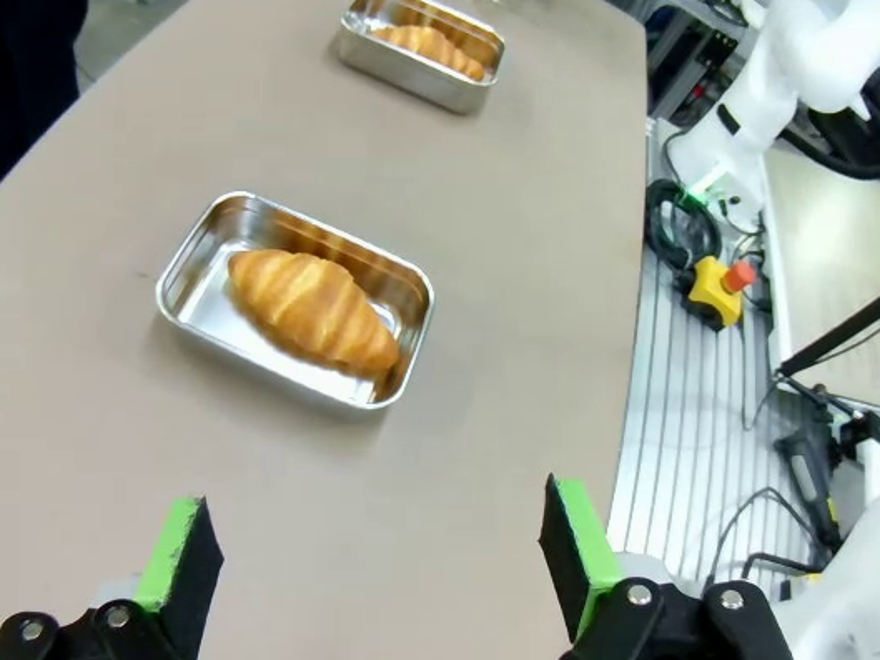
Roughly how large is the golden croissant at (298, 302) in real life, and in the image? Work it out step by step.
True size ~ 13.0 cm
Edges: (232, 279), (392, 335)
Size in the image = sqrt((392 - 232)**2 + (335 - 279)**2) = 170 px
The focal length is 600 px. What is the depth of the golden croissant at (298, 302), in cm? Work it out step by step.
Depth = focal length * true size / size in the image = 600 * 13.0 / 170 = 45.9 cm
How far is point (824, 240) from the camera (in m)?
0.902
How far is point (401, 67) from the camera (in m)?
0.606
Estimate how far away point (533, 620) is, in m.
0.407
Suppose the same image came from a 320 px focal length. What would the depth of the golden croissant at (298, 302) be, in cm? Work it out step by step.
Depth = focal length * true size / size in the image = 320 * 13.0 / 170 = 24.5 cm
